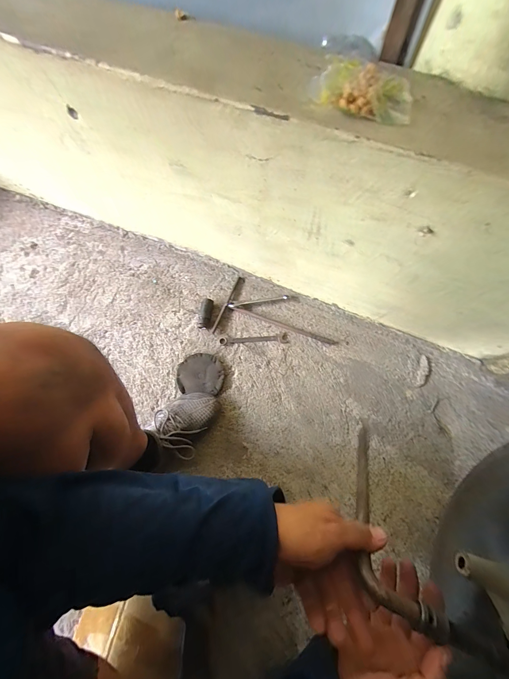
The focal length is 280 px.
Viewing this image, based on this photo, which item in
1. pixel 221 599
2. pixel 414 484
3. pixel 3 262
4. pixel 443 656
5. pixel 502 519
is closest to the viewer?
pixel 443 656

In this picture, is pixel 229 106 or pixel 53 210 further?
pixel 53 210

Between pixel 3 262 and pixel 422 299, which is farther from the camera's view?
pixel 3 262

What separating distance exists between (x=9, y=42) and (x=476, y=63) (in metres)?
0.60

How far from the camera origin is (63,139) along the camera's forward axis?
0.54m

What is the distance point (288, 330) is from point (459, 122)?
0.49 metres

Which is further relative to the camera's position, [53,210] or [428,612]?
[53,210]

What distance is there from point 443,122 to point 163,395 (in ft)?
2.31

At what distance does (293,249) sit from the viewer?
1.937 feet

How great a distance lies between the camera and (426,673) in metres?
0.23

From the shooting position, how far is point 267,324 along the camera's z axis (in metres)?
0.75

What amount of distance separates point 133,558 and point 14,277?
2.950 feet

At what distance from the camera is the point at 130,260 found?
0.82m

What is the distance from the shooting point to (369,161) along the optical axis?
0.35 metres

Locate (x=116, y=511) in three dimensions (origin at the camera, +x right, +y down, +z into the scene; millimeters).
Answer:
(-133, 165, 272)

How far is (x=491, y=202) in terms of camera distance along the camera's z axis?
0.33 meters

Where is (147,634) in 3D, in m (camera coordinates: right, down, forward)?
(-0.212, 0.585, 0.561)

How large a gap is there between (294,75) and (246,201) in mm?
184

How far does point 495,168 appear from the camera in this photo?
0.31m

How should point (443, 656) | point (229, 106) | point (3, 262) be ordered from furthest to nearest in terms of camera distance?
point (3, 262)
point (229, 106)
point (443, 656)

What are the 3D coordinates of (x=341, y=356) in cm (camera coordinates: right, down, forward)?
(22.0, 4.4, 71.3)

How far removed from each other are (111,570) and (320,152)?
508 mm

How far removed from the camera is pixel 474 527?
0.48 metres
